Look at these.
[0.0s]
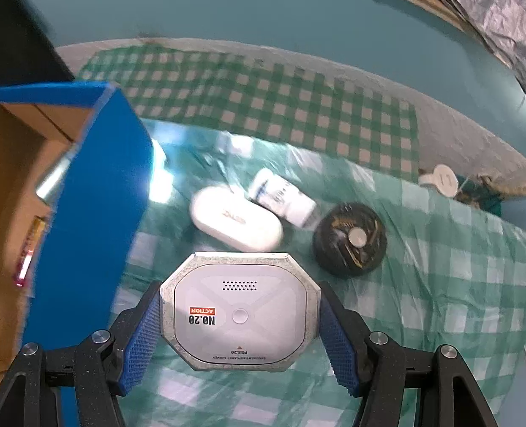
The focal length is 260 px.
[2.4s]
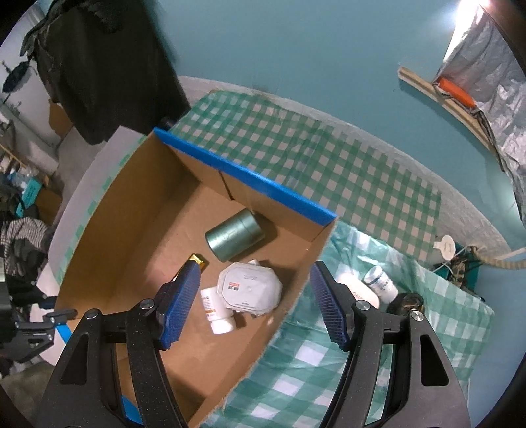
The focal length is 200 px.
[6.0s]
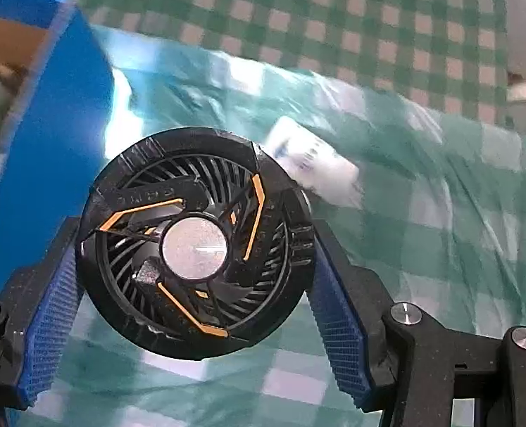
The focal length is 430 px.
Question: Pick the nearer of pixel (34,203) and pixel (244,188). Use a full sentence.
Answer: Of the two, pixel (34,203) and pixel (244,188), the one nearest the camera is pixel (244,188).

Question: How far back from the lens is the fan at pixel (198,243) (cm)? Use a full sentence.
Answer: The scene depth at the fan at pixel (198,243) is 10.7 centimeters.

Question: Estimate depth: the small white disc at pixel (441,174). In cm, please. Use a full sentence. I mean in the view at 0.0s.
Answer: The image puts the small white disc at pixel (441,174) at a depth of 74.9 centimeters.

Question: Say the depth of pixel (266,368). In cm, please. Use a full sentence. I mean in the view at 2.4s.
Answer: The distance between the camera and pixel (266,368) comes out to 20.6 centimeters.

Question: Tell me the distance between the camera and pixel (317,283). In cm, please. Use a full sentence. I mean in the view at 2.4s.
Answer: From the lens, pixel (317,283) is about 10.3 centimeters away.

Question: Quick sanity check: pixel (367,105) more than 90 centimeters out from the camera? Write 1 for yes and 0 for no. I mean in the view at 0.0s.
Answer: 0

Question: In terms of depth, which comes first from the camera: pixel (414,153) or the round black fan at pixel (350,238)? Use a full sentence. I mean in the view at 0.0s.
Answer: Checking pixel (414,153) against the round black fan at pixel (350,238), the one with less depth is the round black fan at pixel (350,238).

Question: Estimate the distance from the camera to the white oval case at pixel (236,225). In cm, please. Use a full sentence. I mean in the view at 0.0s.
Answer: Measured from the camera, the white oval case at pixel (236,225) is 19.0 centimeters away.

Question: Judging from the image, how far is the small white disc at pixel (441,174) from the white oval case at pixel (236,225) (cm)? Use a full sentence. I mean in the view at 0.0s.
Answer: The small white disc at pixel (441,174) and the white oval case at pixel (236,225) sit about 86.7 centimeters from each other.

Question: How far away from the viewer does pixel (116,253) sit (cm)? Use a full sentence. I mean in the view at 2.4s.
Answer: The distance between the lens and pixel (116,253) is 23.8 centimeters.

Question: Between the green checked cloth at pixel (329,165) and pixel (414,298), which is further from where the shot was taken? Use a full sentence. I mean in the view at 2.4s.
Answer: Of the two, pixel (414,298) and the green checked cloth at pixel (329,165), the farther is the green checked cloth at pixel (329,165).

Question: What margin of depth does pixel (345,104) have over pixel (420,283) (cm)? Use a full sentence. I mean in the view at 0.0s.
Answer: From the viewpoint, pixel (345,104) is farther than pixel (420,283) by approximately 45.3 centimeters.

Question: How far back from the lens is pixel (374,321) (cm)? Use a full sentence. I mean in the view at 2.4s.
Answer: The distance between the camera and pixel (374,321) comes out to 6.2 centimeters.

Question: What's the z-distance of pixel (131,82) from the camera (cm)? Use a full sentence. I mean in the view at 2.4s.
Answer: The camera is separated from pixel (131,82) by 67.9 centimeters.

